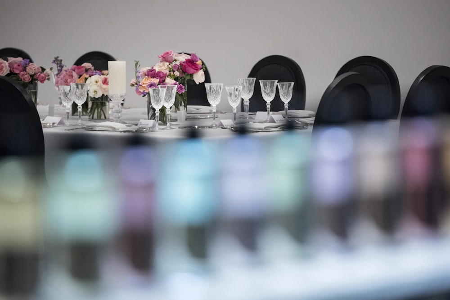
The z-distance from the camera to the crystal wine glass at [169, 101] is 11.2 feet.
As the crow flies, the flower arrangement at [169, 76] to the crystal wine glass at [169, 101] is 0.7 feet.
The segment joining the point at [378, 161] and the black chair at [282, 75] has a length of 6.4 feet.
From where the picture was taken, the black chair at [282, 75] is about 15.0 feet away.
